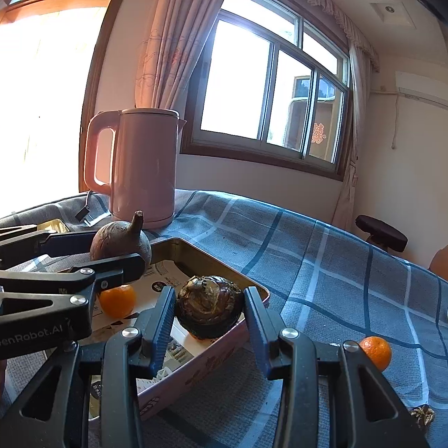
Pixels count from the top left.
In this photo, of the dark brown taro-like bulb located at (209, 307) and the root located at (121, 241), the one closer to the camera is the dark brown taro-like bulb.
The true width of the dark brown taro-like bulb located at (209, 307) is 36mm.
